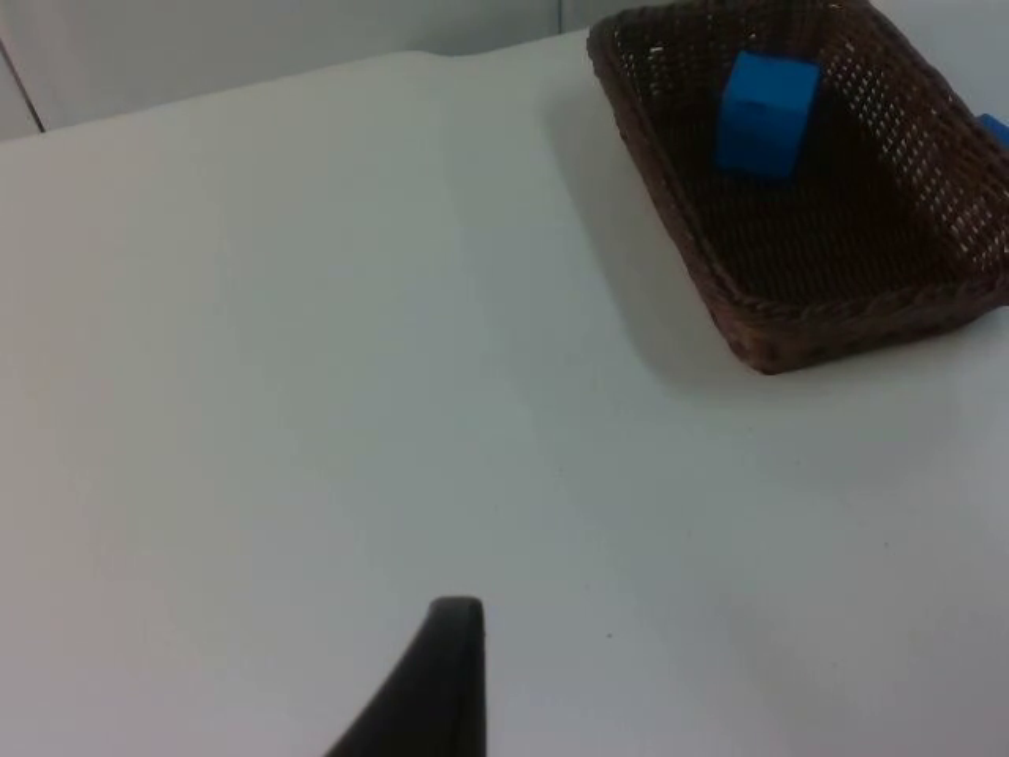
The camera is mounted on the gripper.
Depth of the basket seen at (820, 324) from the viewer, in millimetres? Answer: About 456 mm from the camera.
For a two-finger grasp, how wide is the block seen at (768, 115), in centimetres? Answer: About 5.0 cm across.
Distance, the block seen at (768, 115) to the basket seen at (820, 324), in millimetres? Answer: It comes to 168 mm.
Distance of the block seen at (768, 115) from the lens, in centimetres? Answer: About 56.4 cm from the camera.
